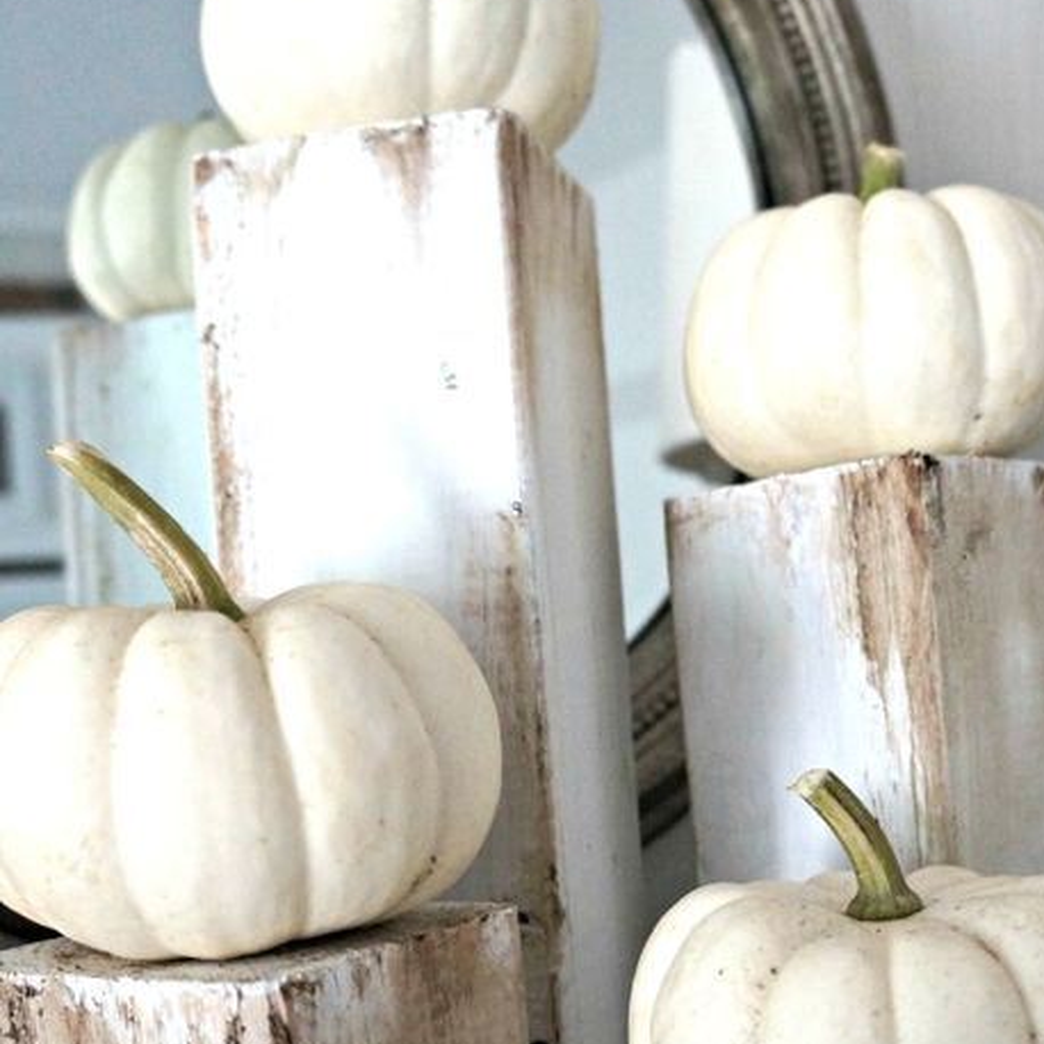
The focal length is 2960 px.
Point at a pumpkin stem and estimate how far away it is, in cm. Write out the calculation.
Location: (149, 529)
Endpoints: (67, 443), (235, 618)
Apparent size = sqrt((235 - 67)^2 + (618 - 443)^2) = 243 px
True size ≈ 5.2 cm
Depth = focal length * true size / apparent size = 2960 * 5.2 / 243 = 63.3 cm
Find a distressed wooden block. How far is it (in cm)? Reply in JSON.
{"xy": [901, 675], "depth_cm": 71.7}
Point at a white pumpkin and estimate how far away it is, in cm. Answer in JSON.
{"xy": [890, 1038], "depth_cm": 59.6}
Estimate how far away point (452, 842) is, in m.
0.646
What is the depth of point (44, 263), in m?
0.816
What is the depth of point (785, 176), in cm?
91.7
